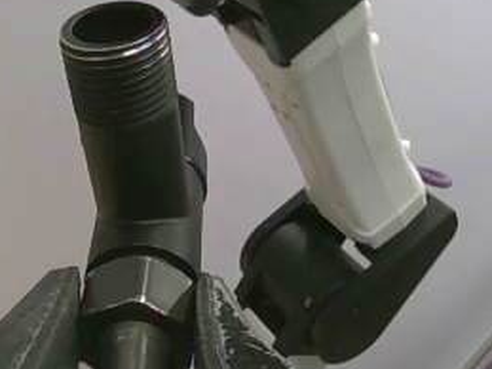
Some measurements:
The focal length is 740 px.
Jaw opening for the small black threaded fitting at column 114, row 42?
approx. 2.1 centimeters
